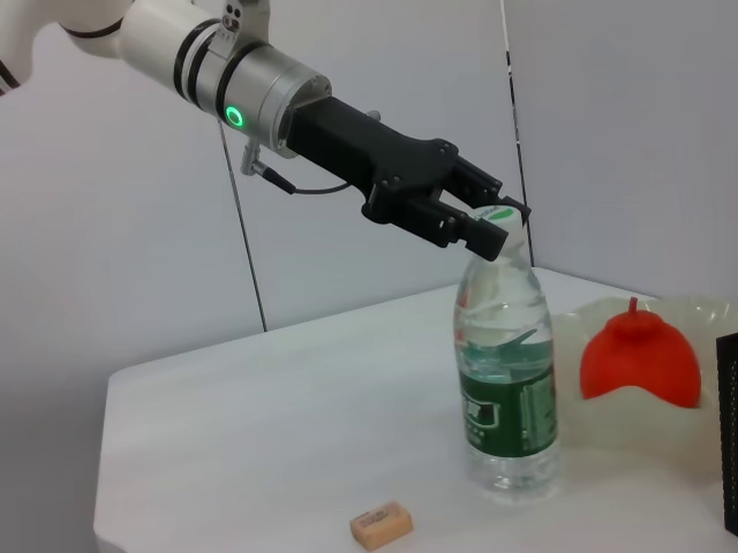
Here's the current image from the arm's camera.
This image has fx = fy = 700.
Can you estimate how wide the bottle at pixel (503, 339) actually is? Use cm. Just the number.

5.6

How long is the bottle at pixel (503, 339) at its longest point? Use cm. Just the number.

18.3

